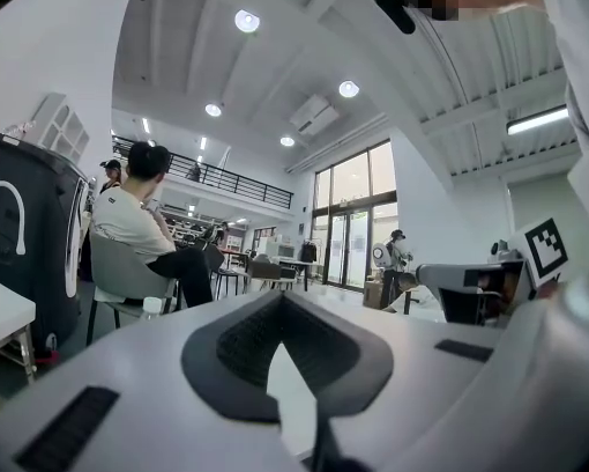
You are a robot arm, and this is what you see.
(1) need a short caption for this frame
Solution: Gripper view of a high-ceilinged workshop
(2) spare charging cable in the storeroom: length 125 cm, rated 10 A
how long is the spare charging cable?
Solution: The spare charging cable is 125 cm long.
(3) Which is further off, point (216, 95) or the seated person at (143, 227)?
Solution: Point (216, 95)
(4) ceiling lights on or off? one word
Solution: On
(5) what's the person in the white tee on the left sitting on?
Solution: a grey chair
